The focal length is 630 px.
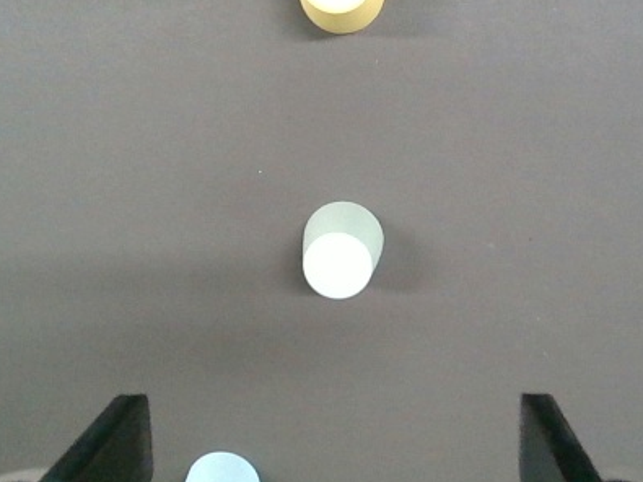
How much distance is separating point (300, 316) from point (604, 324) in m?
0.295

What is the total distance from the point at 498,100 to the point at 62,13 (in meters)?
0.402

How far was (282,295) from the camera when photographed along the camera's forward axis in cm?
61.9

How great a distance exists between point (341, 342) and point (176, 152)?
0.790ft

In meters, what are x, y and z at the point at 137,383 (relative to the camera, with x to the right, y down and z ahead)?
(-0.183, 0.142, 0.656)

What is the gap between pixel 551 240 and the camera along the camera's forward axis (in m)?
0.581

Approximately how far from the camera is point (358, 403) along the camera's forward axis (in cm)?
64.0

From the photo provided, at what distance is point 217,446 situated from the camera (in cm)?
66.6

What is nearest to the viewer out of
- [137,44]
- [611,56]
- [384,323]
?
[611,56]

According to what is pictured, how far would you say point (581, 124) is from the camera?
551 mm

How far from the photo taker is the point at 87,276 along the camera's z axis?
0.631 m

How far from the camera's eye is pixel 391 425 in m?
0.644

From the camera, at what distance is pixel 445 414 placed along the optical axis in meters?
0.635

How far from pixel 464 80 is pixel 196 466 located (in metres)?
0.465

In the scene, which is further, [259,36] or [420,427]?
[420,427]

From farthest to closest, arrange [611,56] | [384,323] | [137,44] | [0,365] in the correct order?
[0,365] → [384,323] → [137,44] → [611,56]

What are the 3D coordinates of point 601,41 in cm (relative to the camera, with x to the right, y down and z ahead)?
(24.9, -17.7, 53.2)

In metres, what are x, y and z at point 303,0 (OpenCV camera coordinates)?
(-0.015, -0.202, 0.518)

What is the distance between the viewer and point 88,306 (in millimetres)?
639

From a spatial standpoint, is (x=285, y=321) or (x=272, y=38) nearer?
(x=272, y=38)

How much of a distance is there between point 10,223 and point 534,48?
0.519m

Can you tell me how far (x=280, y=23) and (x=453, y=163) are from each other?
0.201 meters
